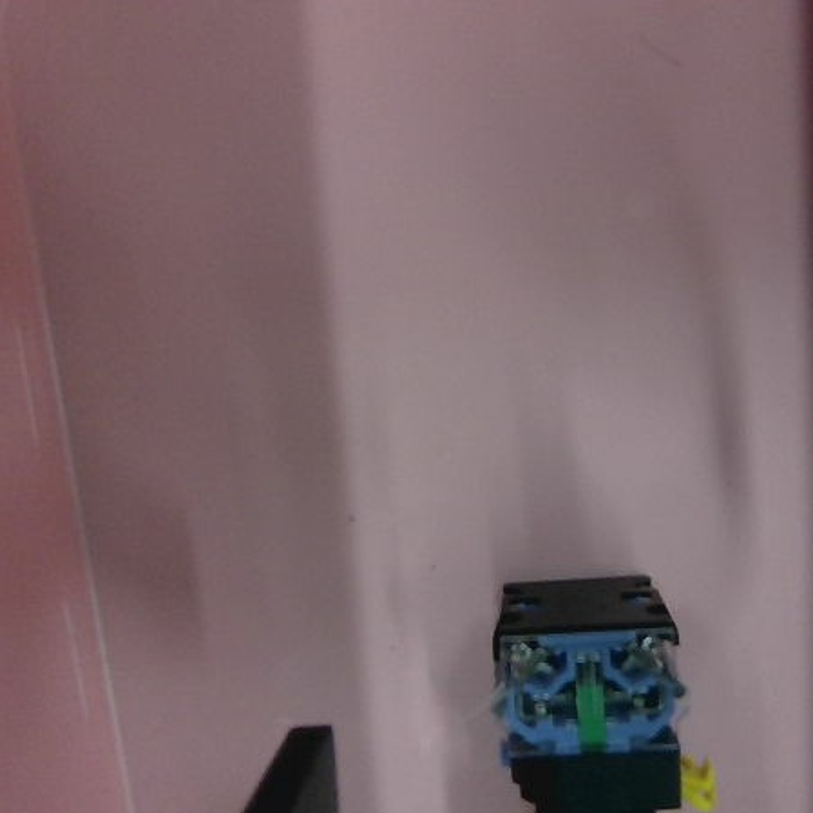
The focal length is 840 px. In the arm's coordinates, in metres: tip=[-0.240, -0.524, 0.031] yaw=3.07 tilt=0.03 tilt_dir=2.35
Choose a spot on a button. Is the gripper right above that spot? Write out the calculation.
Button: at (591, 696)
Where the gripper would land: (585, 740)
Error right in the image ~ 0.001 m
Error up in the image ~ 0.010 m
Image right, in the arm's axes = (cos(yaw), sin(yaw)) = (cos(3.07), sin(3.07)) = (-0.997, 0.072)
Image up, in the arm's axes = (-sin(yaw), cos(yaw)) = (-0.072, -0.997)
Move = error right * image right + error up * image up = 0.001 * (-0.997, 0.072) + 0.010 * (-0.072, -0.997) = (-0.002, -0.010) m
New position = tip + move = (-0.240, -0.524) + (-0.002, -0.010) = (-0.242, -0.534) m
Distance to move = sqrt((-0.002)**2 + (-0.010)**2) = 0.010 m
Lined up (within 0.02 m)? 0.010 < 0.02, so yes
